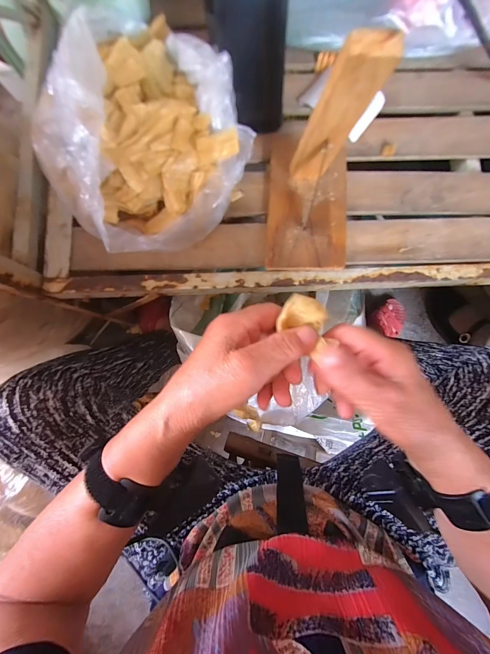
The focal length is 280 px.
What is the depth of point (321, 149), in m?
0.236
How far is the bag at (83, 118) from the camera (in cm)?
32.7
